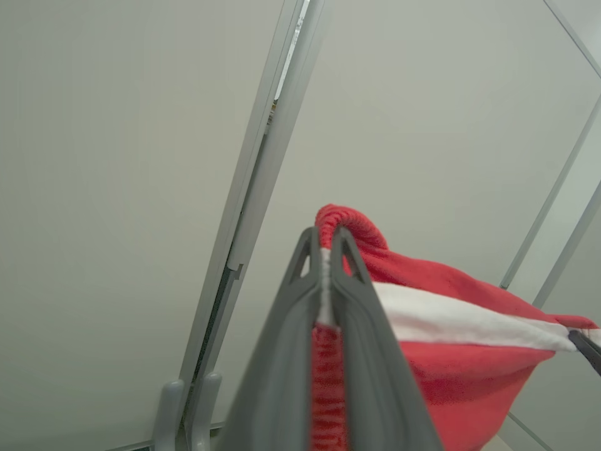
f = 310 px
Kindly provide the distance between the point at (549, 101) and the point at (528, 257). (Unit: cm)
About 49.8 centimeters, straight-line.
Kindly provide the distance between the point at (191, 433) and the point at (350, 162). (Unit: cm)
About 63.3 centimeters, straight-line.
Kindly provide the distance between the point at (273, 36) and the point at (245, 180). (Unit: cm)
About 22.0 centimeters, straight-line.
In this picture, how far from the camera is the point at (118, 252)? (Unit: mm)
Roughly 470 millimeters from the viewpoint.
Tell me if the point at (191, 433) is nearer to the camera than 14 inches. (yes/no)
no
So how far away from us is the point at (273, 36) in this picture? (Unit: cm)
I'd say 43.9 centimeters.
